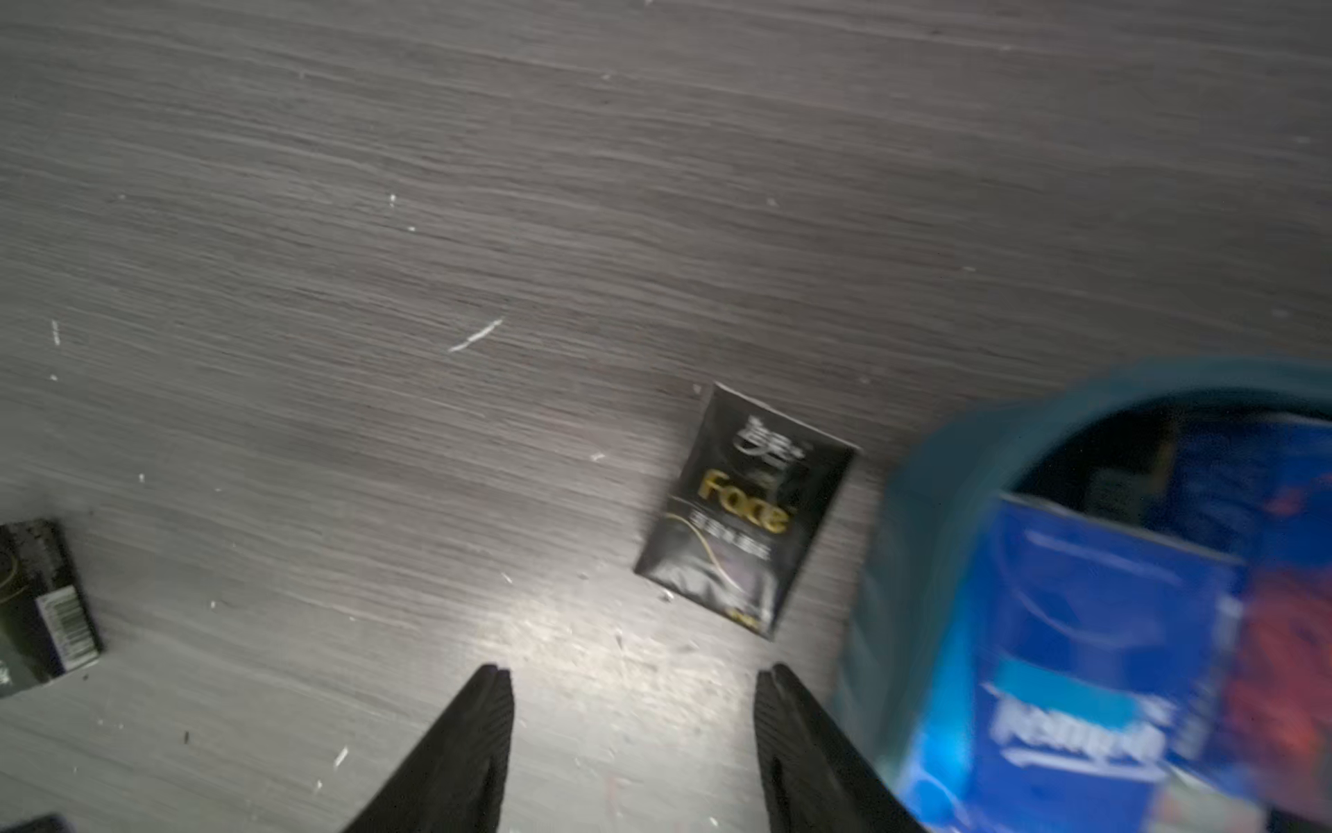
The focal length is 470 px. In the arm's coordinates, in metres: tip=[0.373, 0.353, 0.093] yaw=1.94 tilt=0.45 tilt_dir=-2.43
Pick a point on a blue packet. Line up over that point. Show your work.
Blue packet: pixel (1075, 652)
Where the gripper would land: (673, 584)
Gap right in the picture ≈ 0.087 m
Gap up in the picture ≈ 0.007 m, after correcting for the viewing angle (in raw pixels, the point is below the landing spot)
Picture right, in the arm's axes = (cos(yaw), sin(yaw)) = (cos(1.94), sin(1.94)) = (-0.361, 0.933)
Picture up, in the arm's axes = (-sin(yaw), cos(yaw)) = (-0.933, -0.361)
Move = gap right · picture right + gap up · picture up = 0.087 · (-0.361, 0.933) + 0.007 · (-0.933, -0.361) = (-0.038, 0.079) m
Goal = tip + move = (0.373, 0.353) + (-0.038, 0.079) = (0.335, 0.432) m
Distance to move = √((-0.038)² + 0.079²) = 0.088 m
Lined up before the move (within 0.02 m)? 0.088 ≥ 0.02, so no
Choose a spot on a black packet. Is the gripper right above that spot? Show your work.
Black packet: pixel (765, 466)
Where the gripper would land: (673, 584)
Gap right in the picture ≈ 0.027 m
Gap up in the picture ≈ 0.037 m
Picture right, in the arm's axes = (cos(yaw), sin(yaw)) = (cos(1.94), sin(1.94)) = (-0.361, 0.933)
Picture up, in the arm's axes = (-sin(yaw), cos(yaw)) = (-0.933, -0.361)
Move = gap right · picture right + gap up · picture up = 0.027 · (-0.361, 0.933) + 0.037 · (-0.933, -0.361) = (-0.044, 0.012) m
Goal = tip + move = (0.373, 0.353) + (-0.044, 0.012) = (0.329, 0.365) m
Distance to move = √((-0.044)² + 0.012²) = 0.046 m
Lined up (within 0.02 m)? 0.046 ≥ 0.02, so no
